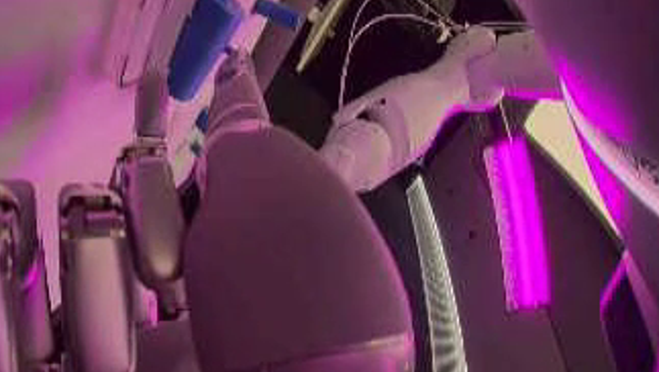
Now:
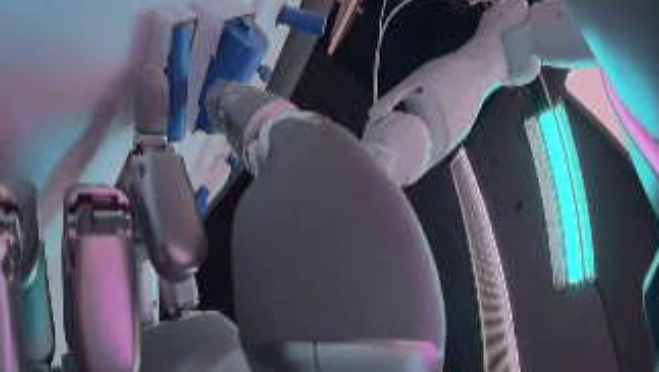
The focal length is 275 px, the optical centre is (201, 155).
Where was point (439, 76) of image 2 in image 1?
[403, 91]
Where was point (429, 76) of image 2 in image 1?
[393, 90]
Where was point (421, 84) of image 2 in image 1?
[385, 97]
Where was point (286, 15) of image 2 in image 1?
[263, 5]
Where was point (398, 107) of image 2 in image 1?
[362, 115]
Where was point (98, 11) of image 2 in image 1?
out of view
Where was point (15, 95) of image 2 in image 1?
out of view
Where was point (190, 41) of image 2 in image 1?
out of view
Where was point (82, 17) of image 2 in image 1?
out of view
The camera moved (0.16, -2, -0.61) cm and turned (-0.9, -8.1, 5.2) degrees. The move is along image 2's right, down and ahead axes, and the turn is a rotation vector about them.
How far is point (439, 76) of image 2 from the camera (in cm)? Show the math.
In image 1: (403, 91)
Lens distortion: too large to triangulate
Depth: about 30.7 cm
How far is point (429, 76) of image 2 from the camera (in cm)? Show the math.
In image 1: (393, 90)
Lens distortion: too large to triangulate
Depth: about 31.5 cm
